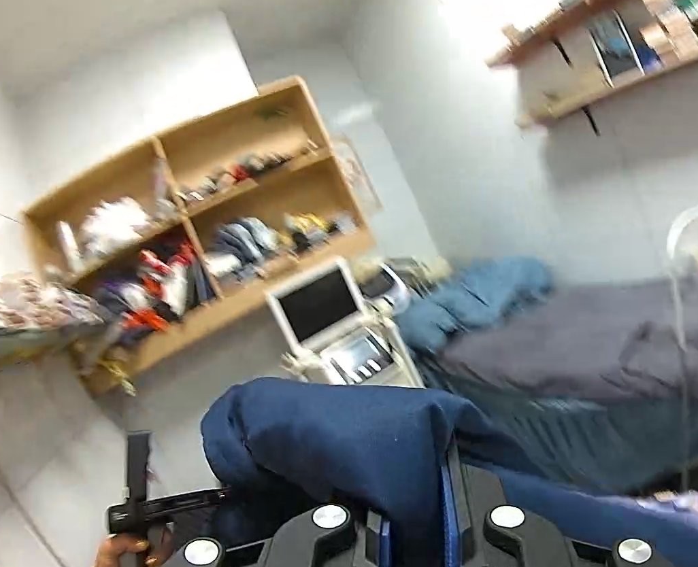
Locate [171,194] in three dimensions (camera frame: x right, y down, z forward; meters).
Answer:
(-0.814, -0.412, 1.755)

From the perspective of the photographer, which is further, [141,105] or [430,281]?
[430,281]

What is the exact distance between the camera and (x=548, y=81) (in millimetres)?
1574

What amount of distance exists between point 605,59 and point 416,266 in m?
1.985

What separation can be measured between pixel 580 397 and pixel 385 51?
8.356 feet

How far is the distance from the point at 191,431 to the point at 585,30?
2501 millimetres

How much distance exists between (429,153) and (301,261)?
137.2 centimetres

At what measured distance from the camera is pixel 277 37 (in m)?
2.719

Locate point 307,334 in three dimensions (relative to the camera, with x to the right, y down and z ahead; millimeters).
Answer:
(-176, 208, 1735)

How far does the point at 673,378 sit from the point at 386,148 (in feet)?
8.873

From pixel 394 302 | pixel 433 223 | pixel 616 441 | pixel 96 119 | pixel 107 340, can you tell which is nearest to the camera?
pixel 616 441

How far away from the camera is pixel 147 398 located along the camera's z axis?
5.936 ft

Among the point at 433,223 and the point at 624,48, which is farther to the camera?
the point at 433,223

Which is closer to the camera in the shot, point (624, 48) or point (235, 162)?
point (624, 48)

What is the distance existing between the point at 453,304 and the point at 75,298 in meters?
1.737

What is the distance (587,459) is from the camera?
3.929 feet

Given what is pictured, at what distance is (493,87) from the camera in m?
1.907

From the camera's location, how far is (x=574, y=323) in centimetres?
148.7

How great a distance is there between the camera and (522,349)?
5.093 ft

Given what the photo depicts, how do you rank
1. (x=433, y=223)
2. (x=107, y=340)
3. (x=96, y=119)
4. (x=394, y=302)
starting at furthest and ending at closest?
(x=433, y=223) > (x=394, y=302) > (x=96, y=119) > (x=107, y=340)

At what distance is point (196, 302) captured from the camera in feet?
5.734

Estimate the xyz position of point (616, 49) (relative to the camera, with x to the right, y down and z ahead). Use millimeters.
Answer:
(879, -864, 1078)

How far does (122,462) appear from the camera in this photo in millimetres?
1535
